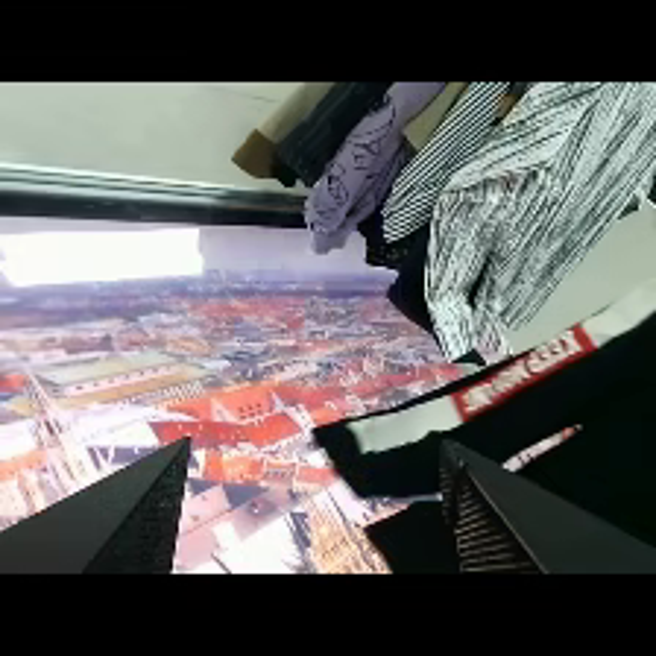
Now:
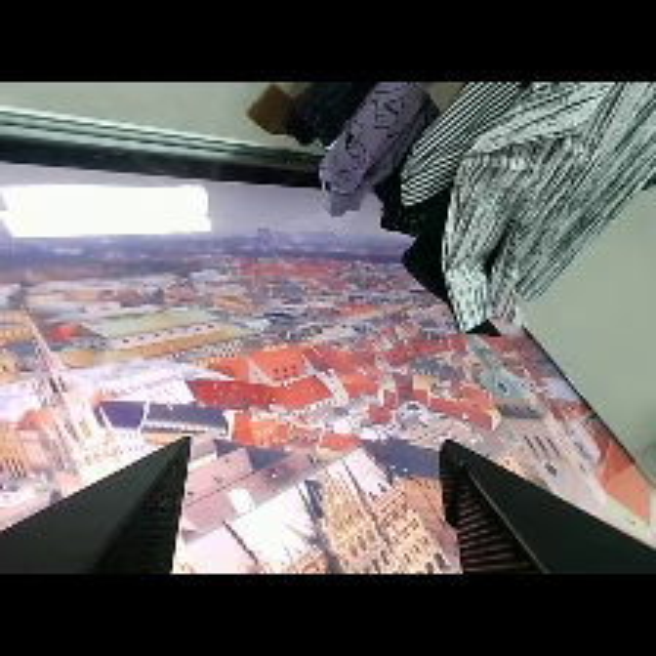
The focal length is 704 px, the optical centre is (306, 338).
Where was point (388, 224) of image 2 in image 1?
[372, 259]
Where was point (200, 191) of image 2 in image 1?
[187, 234]
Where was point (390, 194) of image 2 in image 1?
[373, 231]
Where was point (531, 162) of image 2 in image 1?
[506, 196]
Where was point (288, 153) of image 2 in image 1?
[274, 195]
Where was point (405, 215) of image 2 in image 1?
[388, 250]
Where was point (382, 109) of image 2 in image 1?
[361, 151]
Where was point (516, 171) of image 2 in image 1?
[492, 204]
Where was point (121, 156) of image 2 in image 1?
[113, 205]
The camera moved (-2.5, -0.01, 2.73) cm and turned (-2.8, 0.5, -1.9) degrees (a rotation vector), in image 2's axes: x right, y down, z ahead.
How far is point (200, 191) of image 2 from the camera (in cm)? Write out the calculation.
Same point in image 1: (187, 234)
Lens distortion: small
With the camera's turn undone = (187, 234) rotated by (2.8, -0.5, 1.9) degrees = (184, 194)
Disparity in x = 184 - 200 = -16 px
Pixels from centre = 184 - 306 = -122 px
Depth = (focal length * move right - pixels from centre * move ahead) / disparity = (704 * (-2.5) - (-122) * 2.73) / (-16) = (-1760 - (-333.06)) / (-16) = -1426.94 / (-16) = 89.2 cm
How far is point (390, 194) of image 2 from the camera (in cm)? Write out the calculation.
Same point in image 1: (373, 231)
Lens distortion: small
With the camera's turn undone = (373, 231) rotated by (2.8, -0.5, 1.9) degrees = (371, 198)
Disparity in x = 371 - 390 = -19 px
Pixels from centre = 371 - 306 = 65 px
Depth = (focal length * move right - pixels from centre * move ahead) / disparity = (704 * (-2.5) - 65 * 2.73) / (-19) = (-1760 - 177.45) / (-19) = -1937.45 / (-19) = 102.0 cm
